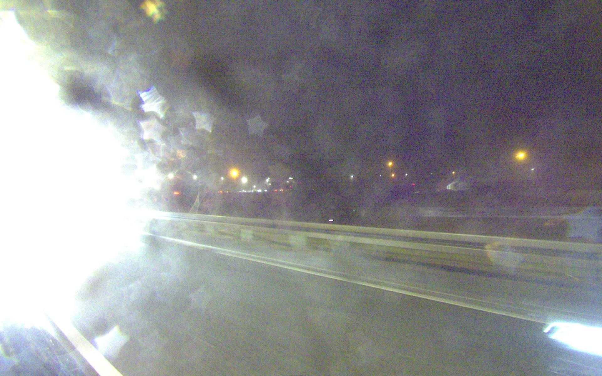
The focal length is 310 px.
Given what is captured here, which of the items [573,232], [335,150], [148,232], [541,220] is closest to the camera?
[573,232]

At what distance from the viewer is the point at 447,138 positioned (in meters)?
12.6

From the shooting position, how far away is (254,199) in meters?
15.0

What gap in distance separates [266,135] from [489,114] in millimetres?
13460

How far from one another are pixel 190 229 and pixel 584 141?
13.3 meters

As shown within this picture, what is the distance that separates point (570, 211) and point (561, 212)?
360mm

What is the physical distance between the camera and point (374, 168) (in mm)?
11469

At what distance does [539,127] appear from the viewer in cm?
1034

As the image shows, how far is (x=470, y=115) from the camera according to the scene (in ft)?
39.6

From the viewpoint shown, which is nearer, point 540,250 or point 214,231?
point 540,250

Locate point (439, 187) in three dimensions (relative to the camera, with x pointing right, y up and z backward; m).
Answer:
(5.98, -0.04, -13.09)

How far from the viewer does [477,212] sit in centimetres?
956

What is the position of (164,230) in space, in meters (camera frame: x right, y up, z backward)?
(-5.10, -1.63, -12.14)

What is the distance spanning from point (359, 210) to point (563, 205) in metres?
6.26

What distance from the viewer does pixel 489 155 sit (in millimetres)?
10450

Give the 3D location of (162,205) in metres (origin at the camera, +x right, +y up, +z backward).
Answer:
(-10.01, -1.34, -23.35)

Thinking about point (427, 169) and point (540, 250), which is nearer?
point (540, 250)

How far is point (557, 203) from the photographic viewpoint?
7.37 meters

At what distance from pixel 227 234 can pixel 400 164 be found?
788cm

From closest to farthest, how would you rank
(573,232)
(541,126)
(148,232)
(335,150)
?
1. (573,232)
2. (541,126)
3. (148,232)
4. (335,150)

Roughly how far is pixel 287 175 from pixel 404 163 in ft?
34.5

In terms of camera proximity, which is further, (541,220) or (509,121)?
(509,121)

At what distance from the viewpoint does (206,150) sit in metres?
10.9
